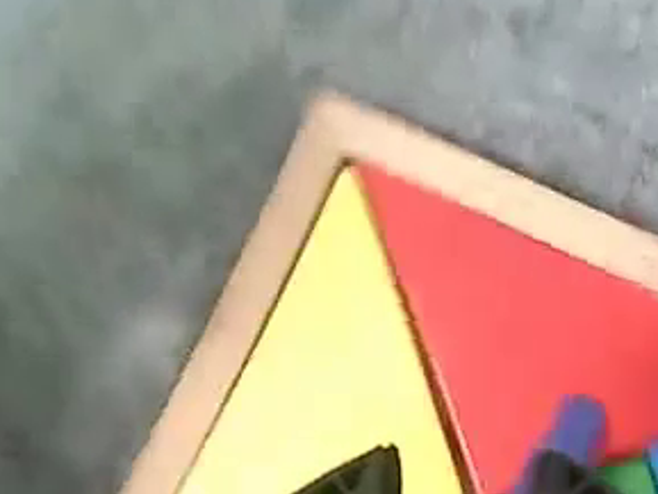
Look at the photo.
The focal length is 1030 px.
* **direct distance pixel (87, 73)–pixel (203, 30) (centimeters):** 2.6
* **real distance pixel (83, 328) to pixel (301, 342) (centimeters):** 4.8
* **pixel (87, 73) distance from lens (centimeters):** 22.7
